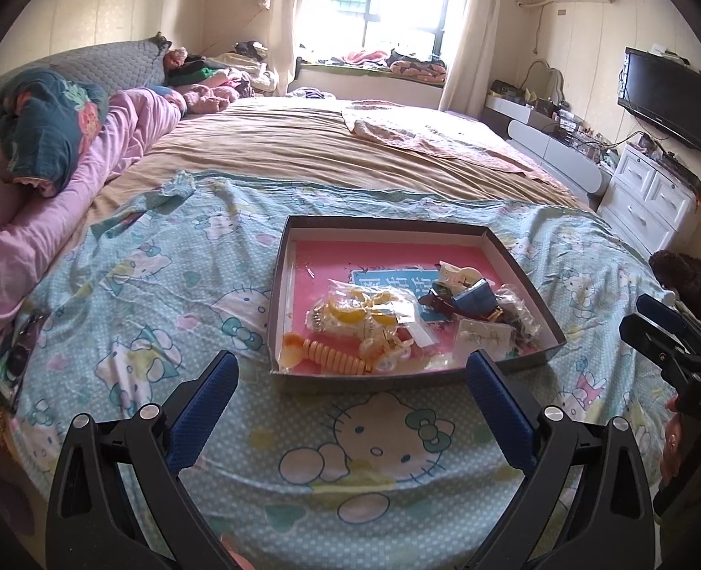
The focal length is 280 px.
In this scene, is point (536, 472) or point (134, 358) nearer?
point (536, 472)

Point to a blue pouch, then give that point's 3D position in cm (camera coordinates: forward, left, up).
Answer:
(476, 299), at (27.3, -13.2, -1.6)

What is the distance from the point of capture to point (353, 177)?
0.567 meters

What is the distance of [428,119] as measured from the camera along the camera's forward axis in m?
1.200

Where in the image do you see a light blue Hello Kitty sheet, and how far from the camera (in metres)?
[145, 305], 0.260 metres

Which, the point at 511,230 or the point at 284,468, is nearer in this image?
the point at 284,468

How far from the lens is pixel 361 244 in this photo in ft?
1.247

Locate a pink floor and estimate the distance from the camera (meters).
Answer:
(387, 253), 0.372 meters

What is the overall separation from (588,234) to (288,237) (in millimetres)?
704

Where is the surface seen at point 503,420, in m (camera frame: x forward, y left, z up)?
(0.076, -0.051, -0.046)

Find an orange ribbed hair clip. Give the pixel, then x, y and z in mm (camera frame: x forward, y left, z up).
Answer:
[325,351], at (234, 21, -57)

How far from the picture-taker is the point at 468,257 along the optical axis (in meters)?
0.389

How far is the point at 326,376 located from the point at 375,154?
640 millimetres

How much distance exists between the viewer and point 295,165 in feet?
1.934

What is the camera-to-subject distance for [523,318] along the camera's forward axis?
26.9 cm

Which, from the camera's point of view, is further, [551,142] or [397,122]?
[551,142]

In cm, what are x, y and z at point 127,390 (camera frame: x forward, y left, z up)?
(18.2, 20.3, -9.7)

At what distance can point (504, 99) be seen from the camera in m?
1.955

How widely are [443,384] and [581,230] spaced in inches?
24.54

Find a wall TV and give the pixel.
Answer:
[665, 102]

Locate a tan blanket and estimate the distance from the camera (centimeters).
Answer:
(328, 146), 71.1 centimeters

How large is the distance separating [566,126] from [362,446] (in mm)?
2518

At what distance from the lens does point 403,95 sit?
7.535 feet
